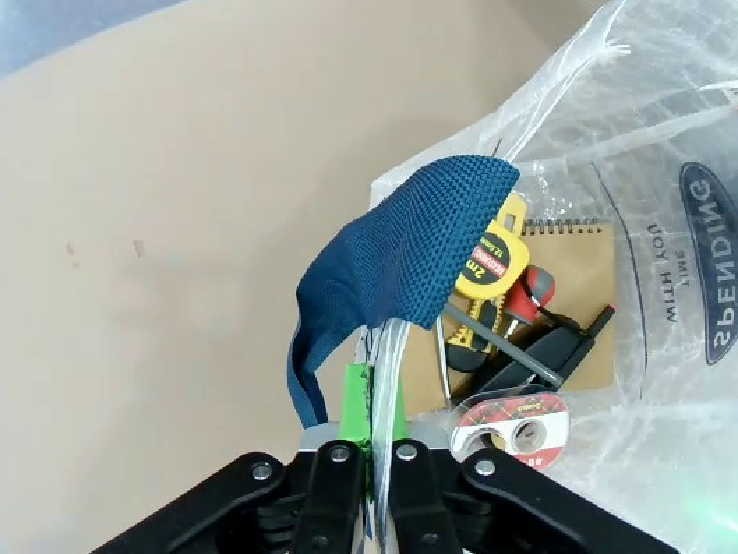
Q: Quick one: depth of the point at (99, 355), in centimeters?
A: Around 36.0 centimeters
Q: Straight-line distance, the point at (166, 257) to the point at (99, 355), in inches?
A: Around 3.8 inches
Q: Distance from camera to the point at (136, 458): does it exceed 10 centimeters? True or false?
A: True
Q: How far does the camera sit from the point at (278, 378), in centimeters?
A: Around 38.9 centimeters
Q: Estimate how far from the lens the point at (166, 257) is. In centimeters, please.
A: Around 37.9 centimeters
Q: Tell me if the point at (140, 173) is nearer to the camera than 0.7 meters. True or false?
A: True
